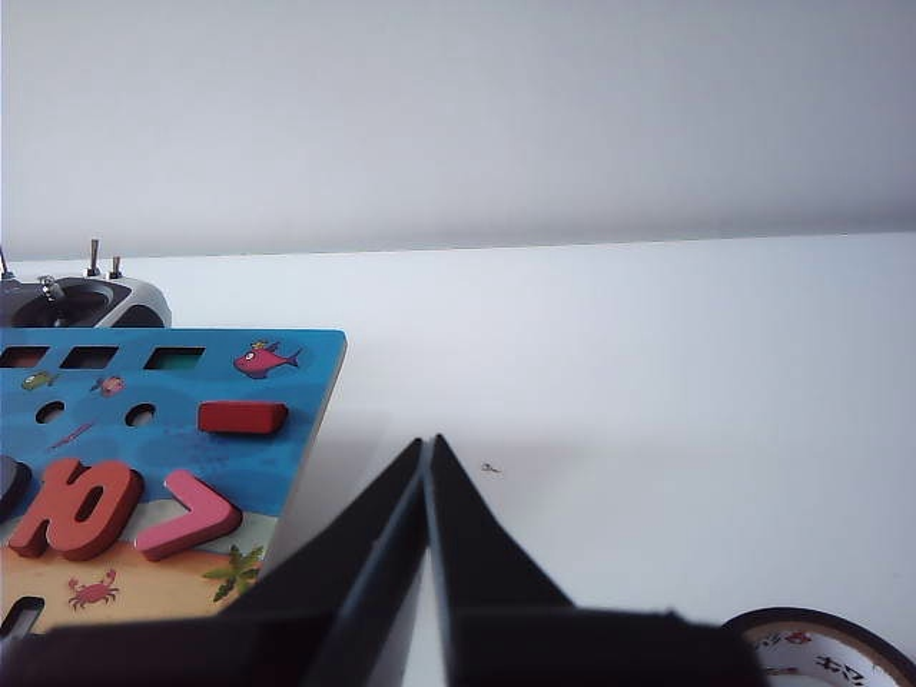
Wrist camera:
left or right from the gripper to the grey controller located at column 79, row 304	left
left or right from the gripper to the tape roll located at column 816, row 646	right
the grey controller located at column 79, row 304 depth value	15.2 inches
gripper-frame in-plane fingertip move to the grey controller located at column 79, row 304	8.6 inches left / 2.4 inches down
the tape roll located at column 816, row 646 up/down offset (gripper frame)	3.2 inches down
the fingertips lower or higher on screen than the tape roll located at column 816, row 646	higher
